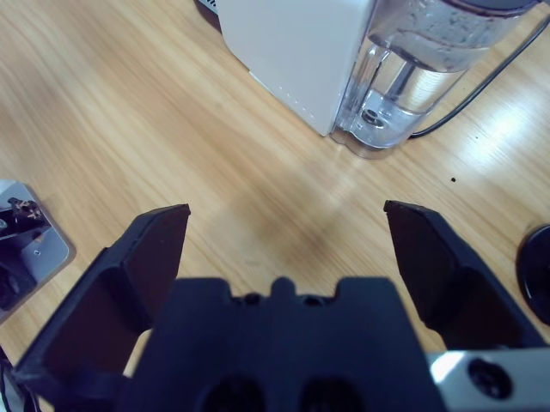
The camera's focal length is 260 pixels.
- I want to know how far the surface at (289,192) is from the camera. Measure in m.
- 0.269 metres.
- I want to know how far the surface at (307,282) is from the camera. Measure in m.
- 0.247 metres.
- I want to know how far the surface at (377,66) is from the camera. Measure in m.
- 0.182 metres.
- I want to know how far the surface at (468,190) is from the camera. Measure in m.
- 0.273 metres.
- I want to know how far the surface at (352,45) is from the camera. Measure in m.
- 0.172 metres.
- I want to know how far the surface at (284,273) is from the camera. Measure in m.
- 0.249 metres.
